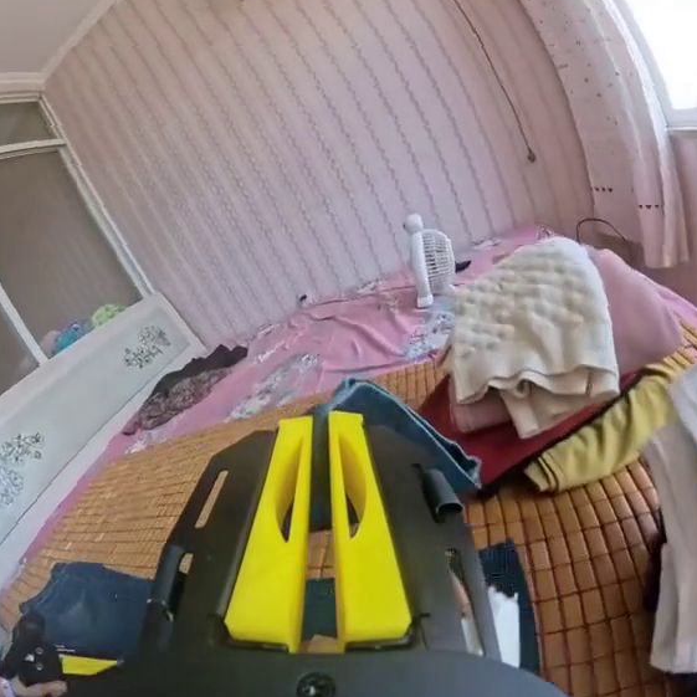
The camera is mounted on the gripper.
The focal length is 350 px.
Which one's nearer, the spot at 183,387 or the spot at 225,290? Closer: the spot at 183,387
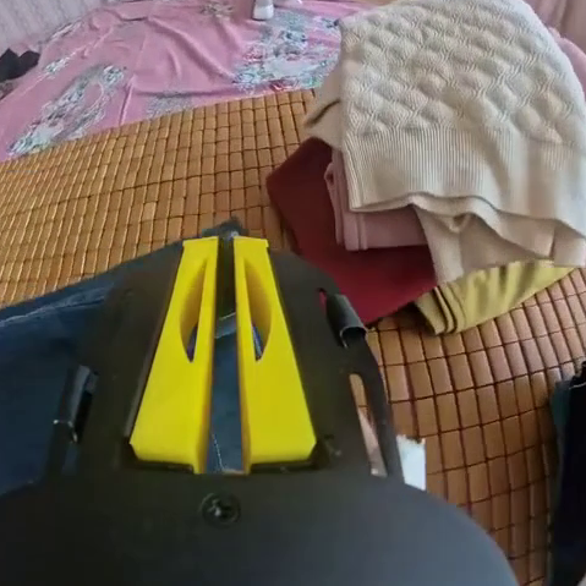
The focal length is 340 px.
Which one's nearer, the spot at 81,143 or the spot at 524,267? Closer: the spot at 524,267
